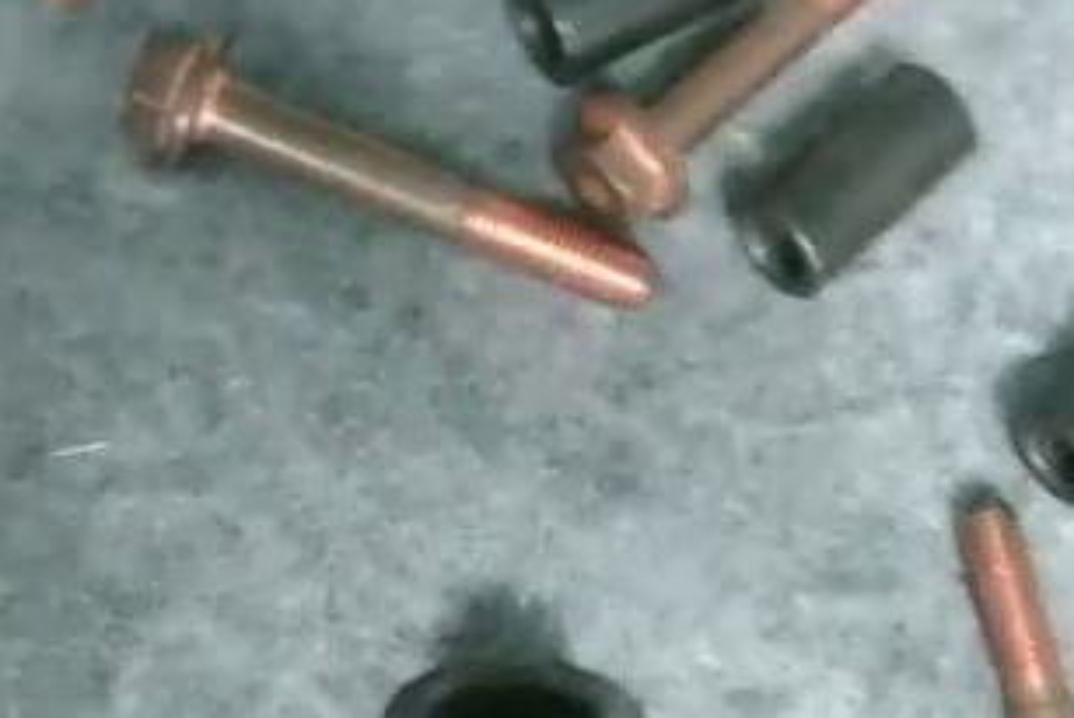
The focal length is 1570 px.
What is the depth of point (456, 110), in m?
0.229
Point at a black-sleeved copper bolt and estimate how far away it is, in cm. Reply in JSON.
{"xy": [190, 103], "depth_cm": 20.9}
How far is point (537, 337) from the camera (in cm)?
22.7
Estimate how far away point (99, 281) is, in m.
0.216
